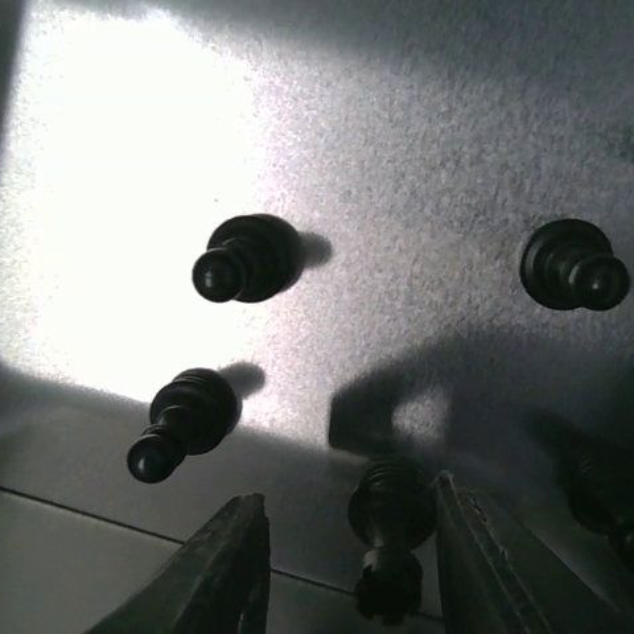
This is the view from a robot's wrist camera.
Input: Estimate the pawn already there at <196, 403>'s real width, not how big it looks in the image.
Output: around 1.4 centimetres
Input: What's the overall length of the pawn already there at <196, 403>?
Output: around 2.4 centimetres
Input: Estimate how far from the lens the pawn already there at <196, 403> is.
Output: around 10.7 centimetres
